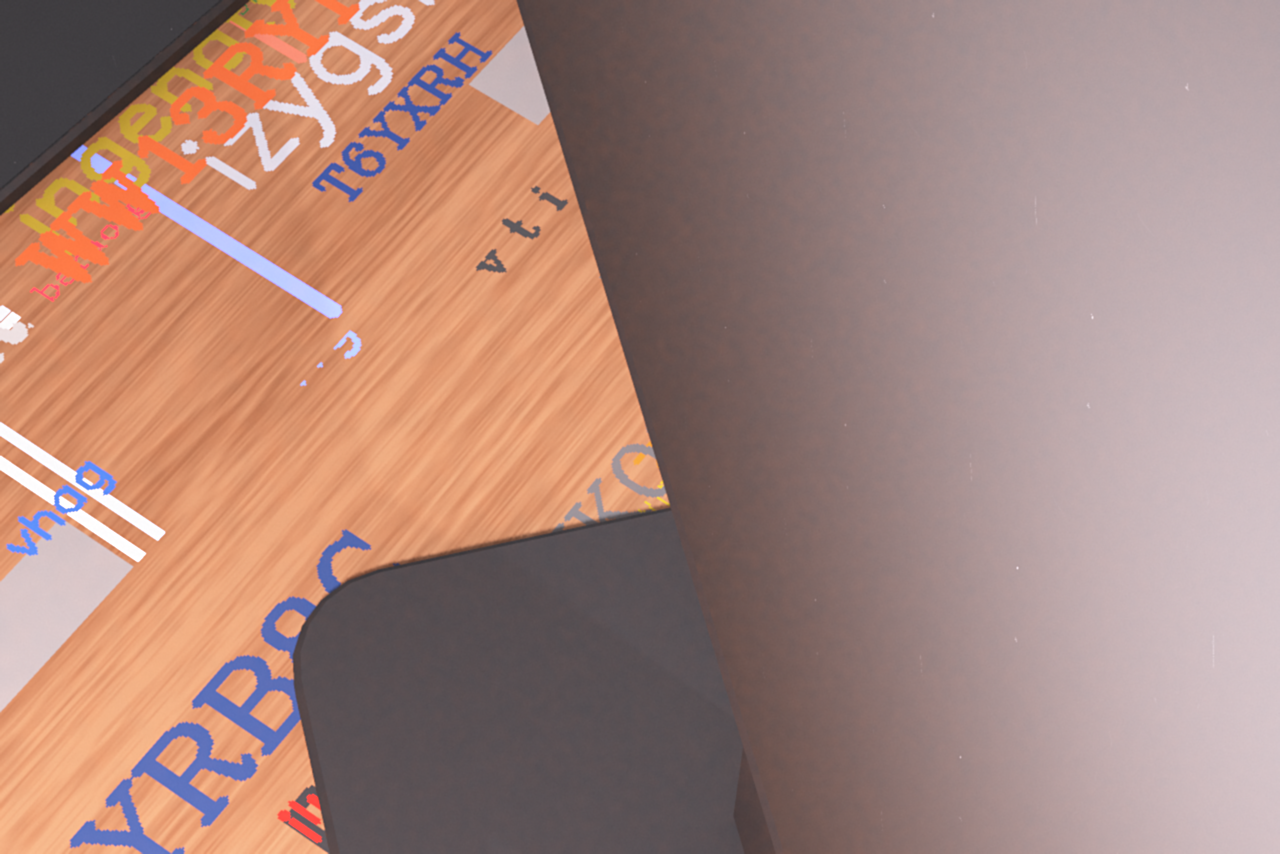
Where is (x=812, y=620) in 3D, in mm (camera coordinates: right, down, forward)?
(28, 32, 471)

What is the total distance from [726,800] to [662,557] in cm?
6.5

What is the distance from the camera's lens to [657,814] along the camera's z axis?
2.140 feet

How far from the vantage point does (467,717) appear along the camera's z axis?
26.12 inches

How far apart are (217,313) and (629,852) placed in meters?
0.184

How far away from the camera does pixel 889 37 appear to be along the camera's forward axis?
0.353 metres

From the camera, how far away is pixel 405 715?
2.176 feet

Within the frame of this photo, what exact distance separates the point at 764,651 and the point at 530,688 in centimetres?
15.8

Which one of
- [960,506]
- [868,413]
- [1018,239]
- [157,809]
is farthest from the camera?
[157,809]

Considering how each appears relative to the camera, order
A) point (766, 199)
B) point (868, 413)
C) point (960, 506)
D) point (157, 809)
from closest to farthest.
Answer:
1. point (960, 506)
2. point (868, 413)
3. point (766, 199)
4. point (157, 809)

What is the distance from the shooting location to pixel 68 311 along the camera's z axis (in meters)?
0.730

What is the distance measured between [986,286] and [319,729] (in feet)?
1.172

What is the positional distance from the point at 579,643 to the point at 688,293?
17.3 cm

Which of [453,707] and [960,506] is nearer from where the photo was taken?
[960,506]

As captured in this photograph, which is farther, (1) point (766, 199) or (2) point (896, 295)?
(1) point (766, 199)

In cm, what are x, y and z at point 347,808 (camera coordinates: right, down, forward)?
(-6.6, 8.7, 65.1)

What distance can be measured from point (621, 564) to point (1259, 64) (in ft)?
1.484

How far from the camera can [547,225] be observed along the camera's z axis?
749 mm

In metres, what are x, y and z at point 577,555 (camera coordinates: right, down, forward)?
(-0.015, 0.031, 0.687)

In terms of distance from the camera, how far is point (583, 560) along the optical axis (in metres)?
0.686

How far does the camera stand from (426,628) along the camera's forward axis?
2.215ft

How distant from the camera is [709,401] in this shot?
52.1 centimetres
